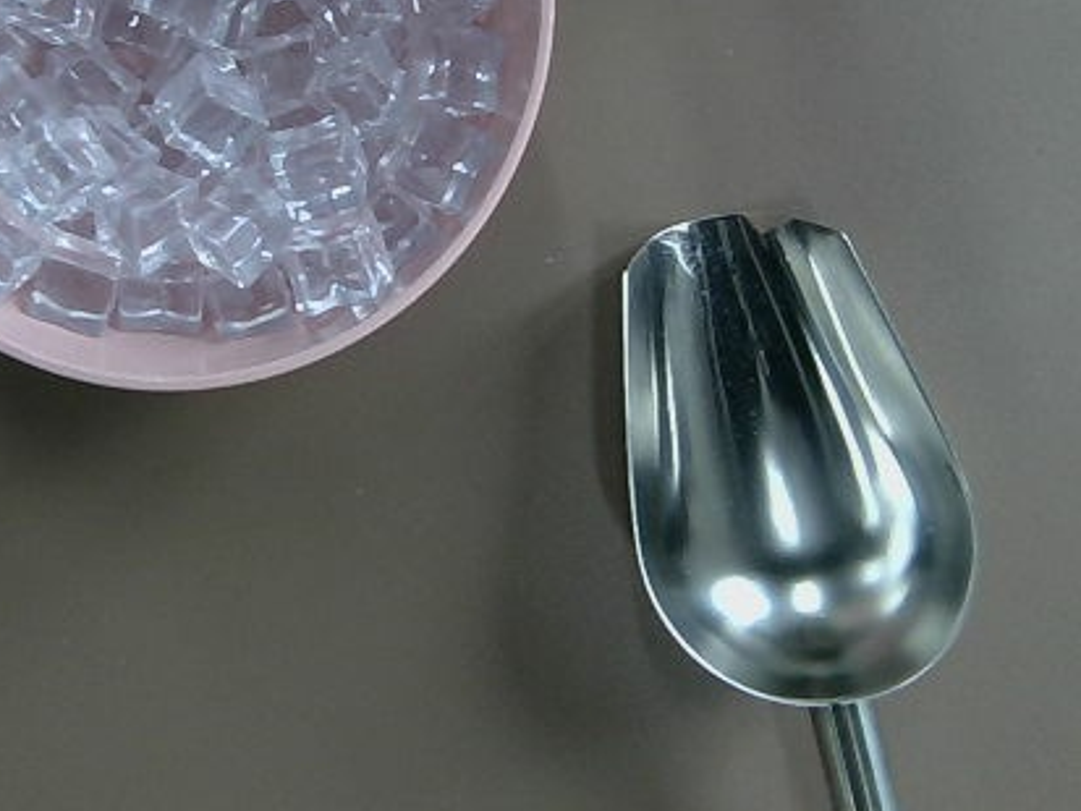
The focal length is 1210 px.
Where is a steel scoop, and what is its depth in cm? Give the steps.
Location: (804, 540)
Edges: (643, 565), (972, 543)
Apparent size = sqrt((972 - 643)**2 + (565 - 543)**2) = 330 px
Real size ~ 9.5 cm
Distance from the camera = focal length * real size / apparent size = 1210 * 9.5 / 330 = 34.8 cm
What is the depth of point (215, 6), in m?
0.358
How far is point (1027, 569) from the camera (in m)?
0.388
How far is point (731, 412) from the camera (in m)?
0.373
